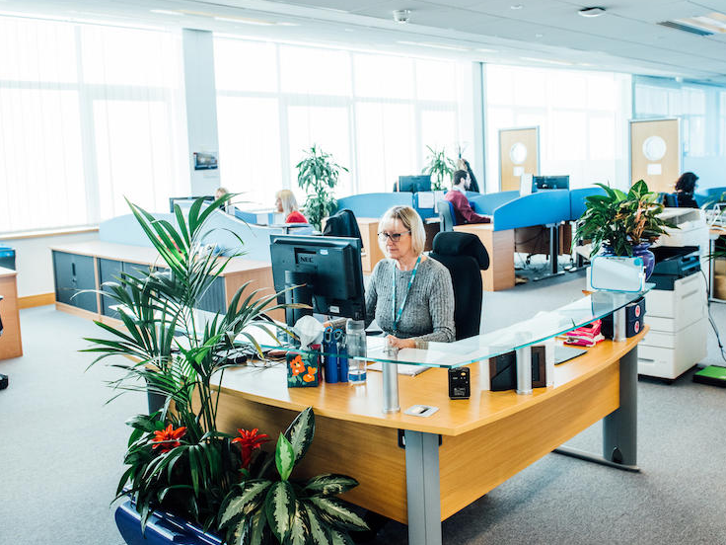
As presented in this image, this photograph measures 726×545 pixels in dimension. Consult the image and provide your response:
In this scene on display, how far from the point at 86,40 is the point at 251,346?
6440mm

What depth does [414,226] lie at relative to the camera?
311 centimetres

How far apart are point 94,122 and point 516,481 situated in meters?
6.66

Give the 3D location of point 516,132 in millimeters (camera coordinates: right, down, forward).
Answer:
(2480, -2256, 11263)

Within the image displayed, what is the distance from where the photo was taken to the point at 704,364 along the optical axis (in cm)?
471

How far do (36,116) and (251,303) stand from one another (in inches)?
249

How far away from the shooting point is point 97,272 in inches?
271

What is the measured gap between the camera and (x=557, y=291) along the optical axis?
24.4ft

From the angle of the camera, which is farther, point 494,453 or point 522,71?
point 522,71

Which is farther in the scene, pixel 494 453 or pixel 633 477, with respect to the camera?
pixel 633 477

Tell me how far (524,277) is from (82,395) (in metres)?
5.08

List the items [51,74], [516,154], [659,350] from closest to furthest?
[659,350]
[51,74]
[516,154]

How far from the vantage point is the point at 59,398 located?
465cm

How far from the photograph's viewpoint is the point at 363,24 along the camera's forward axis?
7.33m

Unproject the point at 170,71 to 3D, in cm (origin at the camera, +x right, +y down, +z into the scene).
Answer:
(-230, -240, 844)

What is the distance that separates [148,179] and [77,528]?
6.07 meters

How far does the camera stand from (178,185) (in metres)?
8.66

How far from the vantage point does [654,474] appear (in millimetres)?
3171

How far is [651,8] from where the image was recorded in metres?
6.12

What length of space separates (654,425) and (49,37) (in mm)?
7112

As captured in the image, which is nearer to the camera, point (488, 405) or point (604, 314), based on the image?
point (488, 405)

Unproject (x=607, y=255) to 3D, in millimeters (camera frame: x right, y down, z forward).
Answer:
(1292, -91, 3686)

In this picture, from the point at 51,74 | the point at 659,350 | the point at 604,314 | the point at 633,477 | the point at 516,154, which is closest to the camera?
the point at 604,314
